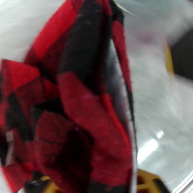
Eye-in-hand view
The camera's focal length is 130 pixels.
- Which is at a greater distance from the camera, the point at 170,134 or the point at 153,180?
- the point at 170,134
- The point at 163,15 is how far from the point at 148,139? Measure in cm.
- 26.1 cm
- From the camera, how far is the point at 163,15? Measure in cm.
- 22.5 cm
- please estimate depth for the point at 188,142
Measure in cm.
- 20.3 cm
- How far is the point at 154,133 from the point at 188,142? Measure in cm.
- 8.9 cm
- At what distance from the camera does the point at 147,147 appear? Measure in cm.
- 20.4 cm
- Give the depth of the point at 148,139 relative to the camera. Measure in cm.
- 20.5 cm
